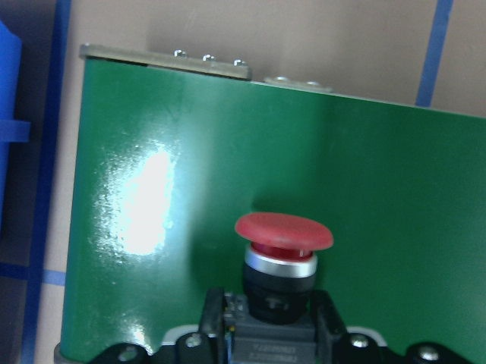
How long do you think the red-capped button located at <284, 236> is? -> 41 mm end to end.
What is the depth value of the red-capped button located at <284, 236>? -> Maybe 141 mm.
